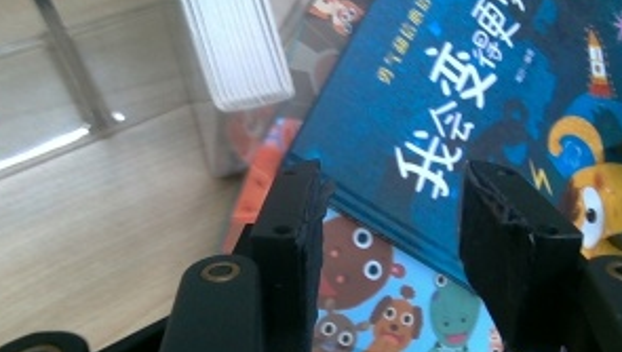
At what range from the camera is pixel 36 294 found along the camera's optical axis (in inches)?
7.50

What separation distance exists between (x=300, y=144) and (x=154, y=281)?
8.7cm

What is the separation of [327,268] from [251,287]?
5.58 inches

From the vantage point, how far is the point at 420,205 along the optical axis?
0.709ft

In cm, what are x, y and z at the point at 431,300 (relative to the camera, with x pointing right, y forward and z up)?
(6.0, 22.0, -6.2)

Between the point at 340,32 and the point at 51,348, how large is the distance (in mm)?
193

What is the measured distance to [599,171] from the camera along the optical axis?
10.02 inches

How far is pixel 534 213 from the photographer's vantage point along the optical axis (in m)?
0.077

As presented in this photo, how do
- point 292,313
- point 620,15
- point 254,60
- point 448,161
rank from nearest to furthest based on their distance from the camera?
point 292,313
point 254,60
point 448,161
point 620,15

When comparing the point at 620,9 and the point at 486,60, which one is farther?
the point at 620,9

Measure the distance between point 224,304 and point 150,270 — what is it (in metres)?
0.152

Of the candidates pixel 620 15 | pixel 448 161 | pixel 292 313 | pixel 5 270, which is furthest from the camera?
pixel 620 15

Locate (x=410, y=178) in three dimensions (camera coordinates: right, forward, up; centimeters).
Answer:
(4.8, 21.6, -0.1)

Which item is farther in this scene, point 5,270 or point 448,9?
point 448,9

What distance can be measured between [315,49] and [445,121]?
73 mm

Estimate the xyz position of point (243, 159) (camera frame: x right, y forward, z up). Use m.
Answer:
(-0.028, 0.200, 0.007)

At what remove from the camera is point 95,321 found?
0.641 feet

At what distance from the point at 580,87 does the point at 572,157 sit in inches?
1.70

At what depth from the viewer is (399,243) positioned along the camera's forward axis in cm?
21.1

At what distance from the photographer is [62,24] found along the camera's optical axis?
0.676 feet

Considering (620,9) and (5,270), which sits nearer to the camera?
(5,270)

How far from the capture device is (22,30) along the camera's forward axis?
0.201 meters

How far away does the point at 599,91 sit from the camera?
0.262 meters
